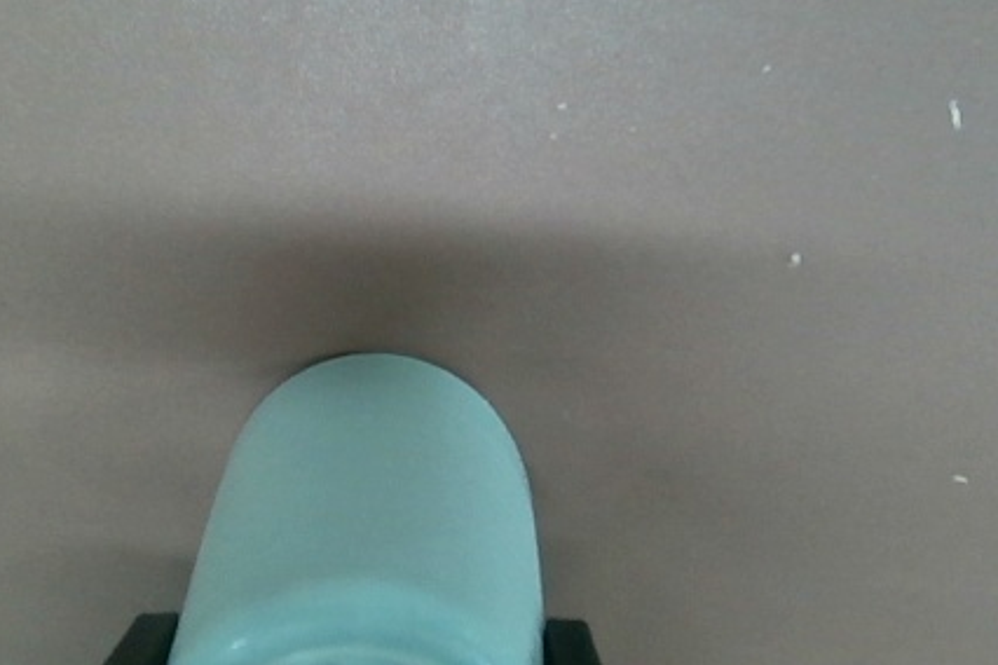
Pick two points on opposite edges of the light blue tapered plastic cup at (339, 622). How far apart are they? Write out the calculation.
Actual size ~ 5.3 cm
Endpoints: (181, 622), (542, 622)
Size in pixels = 542 - 181 = 361 px
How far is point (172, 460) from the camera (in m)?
0.199
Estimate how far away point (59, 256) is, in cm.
18.9
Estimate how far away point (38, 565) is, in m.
0.205
